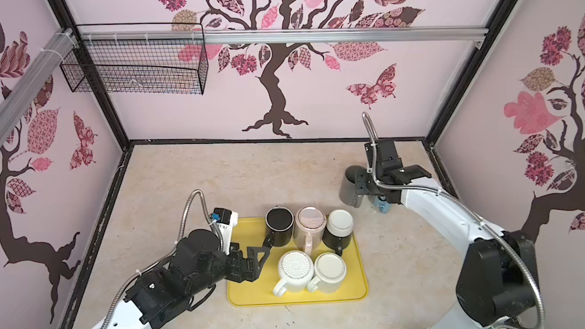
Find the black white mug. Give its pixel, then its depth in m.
(337, 236), 0.901 m
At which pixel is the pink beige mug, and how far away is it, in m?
(310, 224), 0.854 m
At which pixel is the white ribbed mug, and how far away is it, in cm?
(296, 269), 82.2 cm
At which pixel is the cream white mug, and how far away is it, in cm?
(330, 267), 83.9 cm
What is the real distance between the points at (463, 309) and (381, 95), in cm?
81.9
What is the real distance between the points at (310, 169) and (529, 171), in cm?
61.0
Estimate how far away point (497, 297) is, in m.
0.463
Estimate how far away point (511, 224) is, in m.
0.856
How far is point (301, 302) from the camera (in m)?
0.840
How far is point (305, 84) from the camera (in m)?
1.107
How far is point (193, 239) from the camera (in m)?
0.557
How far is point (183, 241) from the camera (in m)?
0.546
